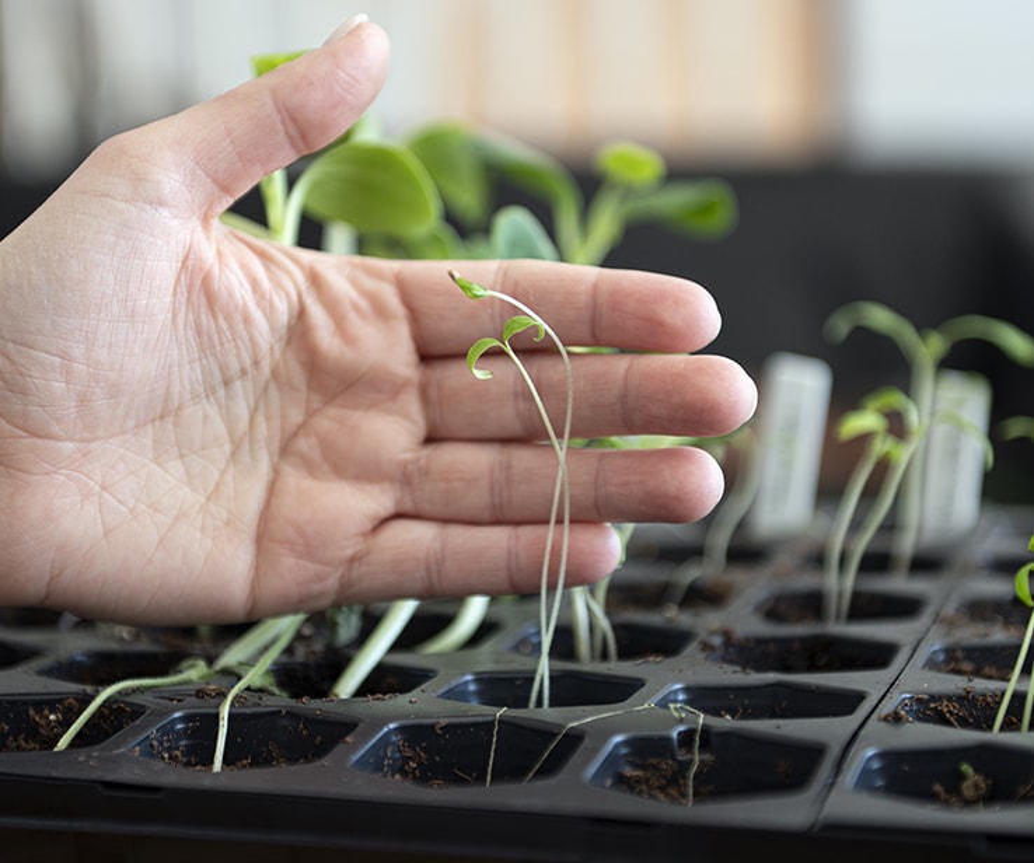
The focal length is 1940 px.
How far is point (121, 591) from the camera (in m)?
0.45
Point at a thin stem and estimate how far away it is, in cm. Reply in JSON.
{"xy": [918, 465], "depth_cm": 55.6}
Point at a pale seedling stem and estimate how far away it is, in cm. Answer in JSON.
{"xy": [558, 447], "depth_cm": 42.9}
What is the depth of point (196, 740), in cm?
41.6
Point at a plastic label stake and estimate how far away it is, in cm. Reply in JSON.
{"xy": [789, 443], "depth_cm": 58.7}
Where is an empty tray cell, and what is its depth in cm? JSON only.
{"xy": [705, 764], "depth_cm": 39.4}
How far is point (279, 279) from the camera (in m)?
0.47
